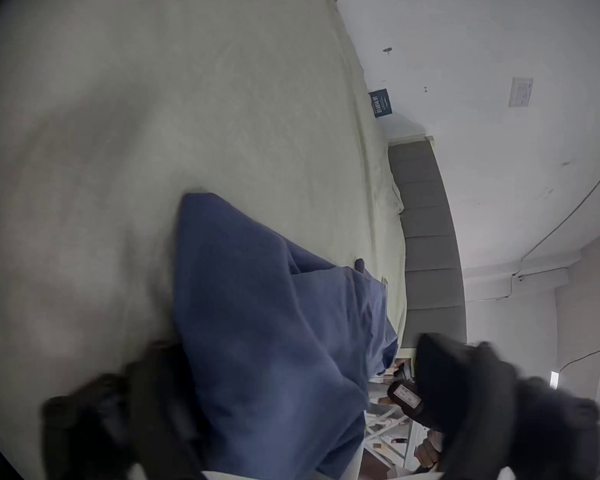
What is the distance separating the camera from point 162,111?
0.066 meters

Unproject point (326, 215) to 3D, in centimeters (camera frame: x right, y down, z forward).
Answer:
(2.8, -2.5, 22.3)

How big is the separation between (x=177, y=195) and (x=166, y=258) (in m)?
0.024

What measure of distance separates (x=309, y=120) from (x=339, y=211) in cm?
11.3

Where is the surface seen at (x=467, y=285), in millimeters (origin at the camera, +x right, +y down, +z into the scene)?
(3157, 906, 3276)

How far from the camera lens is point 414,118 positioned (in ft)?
3.382

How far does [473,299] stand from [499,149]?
3.368m

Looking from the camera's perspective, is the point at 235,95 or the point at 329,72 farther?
the point at 329,72

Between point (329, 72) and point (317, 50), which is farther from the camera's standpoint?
point (329, 72)

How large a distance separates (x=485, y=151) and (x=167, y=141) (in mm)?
1799

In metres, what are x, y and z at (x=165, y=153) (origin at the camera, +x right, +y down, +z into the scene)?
(-0.052, -0.032, 0.069)

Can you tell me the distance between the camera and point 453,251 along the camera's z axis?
790 millimetres

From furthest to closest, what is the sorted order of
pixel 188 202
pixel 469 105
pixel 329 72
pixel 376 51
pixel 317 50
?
pixel 469 105
pixel 376 51
pixel 329 72
pixel 317 50
pixel 188 202

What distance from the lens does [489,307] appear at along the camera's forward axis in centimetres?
294.7

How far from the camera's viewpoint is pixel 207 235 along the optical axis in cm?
7.8

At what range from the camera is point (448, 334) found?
679 mm

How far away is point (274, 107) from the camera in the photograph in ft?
0.459

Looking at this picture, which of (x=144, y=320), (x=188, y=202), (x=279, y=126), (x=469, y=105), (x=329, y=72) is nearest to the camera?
(x=144, y=320)

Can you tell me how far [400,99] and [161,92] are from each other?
4.173 ft

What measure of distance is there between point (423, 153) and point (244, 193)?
1.260m

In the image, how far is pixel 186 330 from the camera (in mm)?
67

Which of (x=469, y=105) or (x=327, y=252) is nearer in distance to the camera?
(x=327, y=252)

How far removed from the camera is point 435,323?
722mm
